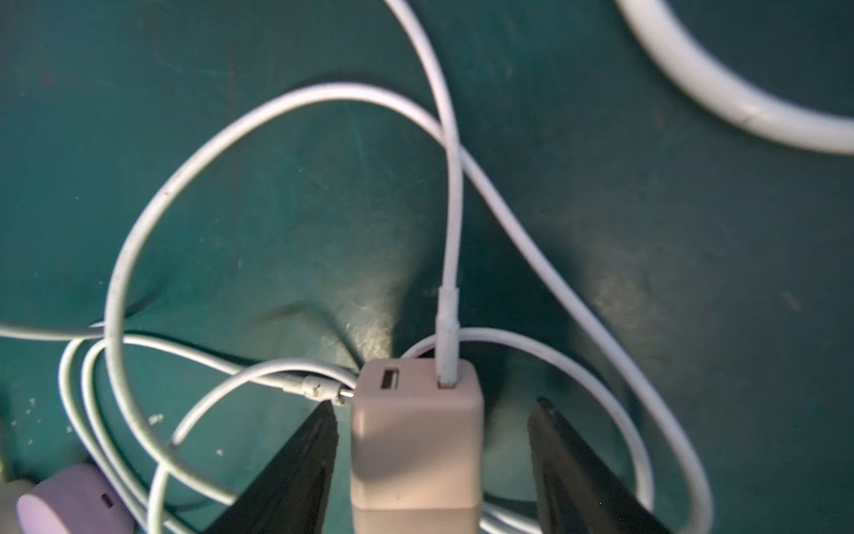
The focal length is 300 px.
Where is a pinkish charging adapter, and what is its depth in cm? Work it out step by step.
Location: (416, 439)
Edges: (351, 446), (482, 446)
Size in pixels = 482 − 351 = 131 px
Actual size ≈ 3.7 cm
Distance = focal length × actual size / size in pixels = 300 × 3.7 / 131 = 8.5 cm
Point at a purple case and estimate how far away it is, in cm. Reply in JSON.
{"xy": [70, 503], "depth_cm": 16.9}
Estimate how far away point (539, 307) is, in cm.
10.4
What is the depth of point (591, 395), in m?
0.10
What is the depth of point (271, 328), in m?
0.13
